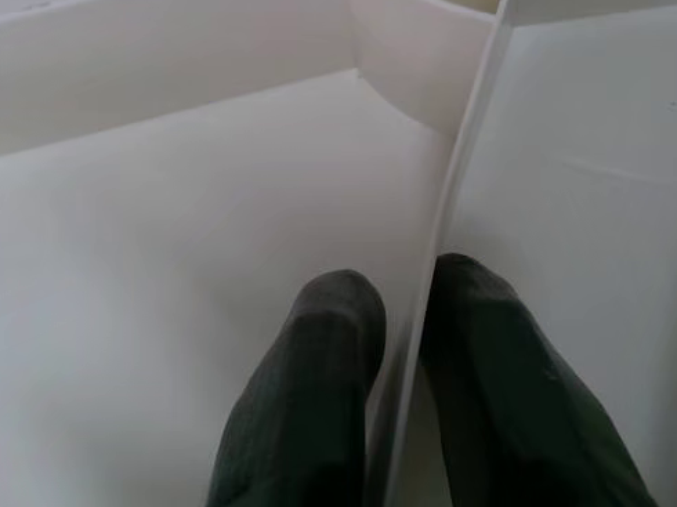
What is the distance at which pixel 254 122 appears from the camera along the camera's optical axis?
14.8 centimetres

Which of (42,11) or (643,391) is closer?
(643,391)

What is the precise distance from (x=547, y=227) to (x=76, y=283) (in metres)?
0.11

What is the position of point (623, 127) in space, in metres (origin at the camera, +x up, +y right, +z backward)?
(0.028, 0.064, -0.124)

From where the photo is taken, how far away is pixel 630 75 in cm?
12.9

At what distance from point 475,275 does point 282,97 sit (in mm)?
89

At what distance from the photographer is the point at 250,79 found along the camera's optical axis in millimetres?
149

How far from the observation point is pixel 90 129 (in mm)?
155

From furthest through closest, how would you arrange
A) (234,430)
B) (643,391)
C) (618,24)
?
(618,24) → (643,391) → (234,430)

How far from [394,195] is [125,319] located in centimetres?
6.6

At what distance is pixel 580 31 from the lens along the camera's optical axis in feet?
0.44

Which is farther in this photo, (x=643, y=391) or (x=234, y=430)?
(x=643, y=391)

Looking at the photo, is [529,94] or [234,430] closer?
[234,430]

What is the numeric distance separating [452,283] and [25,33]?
0.415ft

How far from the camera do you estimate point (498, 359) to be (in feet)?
0.22

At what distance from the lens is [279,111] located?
14.7 cm

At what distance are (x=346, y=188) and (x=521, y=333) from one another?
0.07m

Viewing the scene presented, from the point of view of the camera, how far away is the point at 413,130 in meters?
0.13

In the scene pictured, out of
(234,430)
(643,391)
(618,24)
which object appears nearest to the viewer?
(234,430)

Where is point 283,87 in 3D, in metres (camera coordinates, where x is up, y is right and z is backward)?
(0.044, -0.015, -0.149)

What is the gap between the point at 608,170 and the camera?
12.0cm

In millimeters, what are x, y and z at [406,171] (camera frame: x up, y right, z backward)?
(19, 16, -130)
